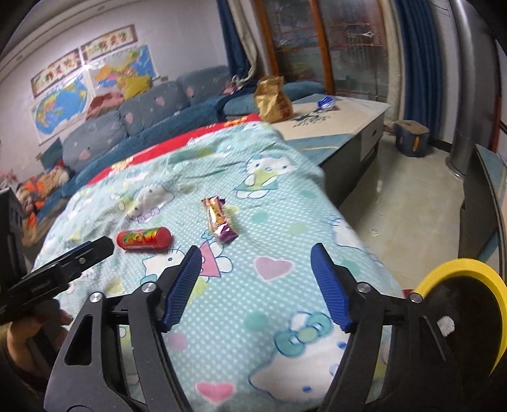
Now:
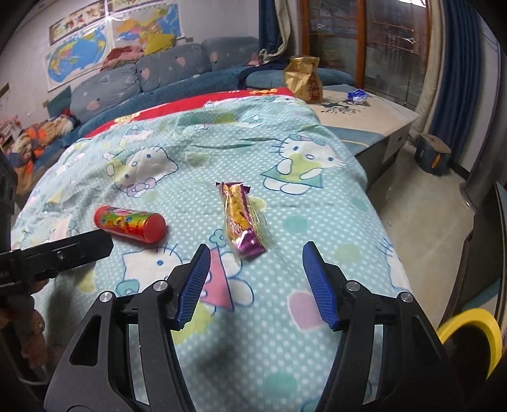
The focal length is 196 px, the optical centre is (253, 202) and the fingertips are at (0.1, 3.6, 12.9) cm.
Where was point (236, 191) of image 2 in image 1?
[214, 201]
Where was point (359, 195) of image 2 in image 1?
[309, 188]
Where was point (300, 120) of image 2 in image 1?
[262, 142]
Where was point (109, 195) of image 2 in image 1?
[124, 224]
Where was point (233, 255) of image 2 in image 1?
[217, 242]
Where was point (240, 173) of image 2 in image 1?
[219, 192]
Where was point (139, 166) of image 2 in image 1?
[145, 199]
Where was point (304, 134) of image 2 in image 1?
[264, 152]
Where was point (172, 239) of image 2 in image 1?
[176, 243]
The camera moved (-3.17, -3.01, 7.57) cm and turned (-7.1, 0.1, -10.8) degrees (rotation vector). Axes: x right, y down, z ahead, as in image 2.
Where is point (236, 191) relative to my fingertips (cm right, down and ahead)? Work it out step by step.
In image 1: (214, 201)
Lens distortion: small
With the camera's turn undone = (214, 201) rotated by (7.1, -0.1, 10.8) degrees = (216, 169)
Disparity in y = 169 - 191 = -22 px
Pixels from centre = 169 - 202 = -33 px
Depth = (focal length · move down - pixels from centre · move ahead) / disparity = (196 · (-3.01) - (-33) · 7.57) / (-22) = (-589.96 - (-249.81)) / (-22) = -340.15 / (-22) = 15.5 cm
Right of the camera = (x - centre x) · depth / focal length = (236 - 253) · 15.5 / 196 = -1.3 cm
Down from the camera = (y - centre y) · depth / focal length = (191 - 202) · 15.5 / 196 = -0.9 cm
Offset = (right, down, depth) - fingertips = (-1.3, -0.9, 15.5) - (0.1, 3.6, 12.9) = (-1.4, -4.5, 2.6) cm
Between the fingers? no
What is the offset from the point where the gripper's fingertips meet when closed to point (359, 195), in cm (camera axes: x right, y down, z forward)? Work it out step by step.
In image 1: (309, 188)
Lens distortion: too large to triangulate
Depth ≈ 19.3 cm
Right of the camera ≈ 11.7 cm
Down from the camera ≈ -0.7 cm
Offset = (right, down, depth) - fingertips = (11.7, -0.7, 19.3) - (0.1, 3.6, 12.9) = (11.6, -4.3, 6.4) cm
Between the fingers? no
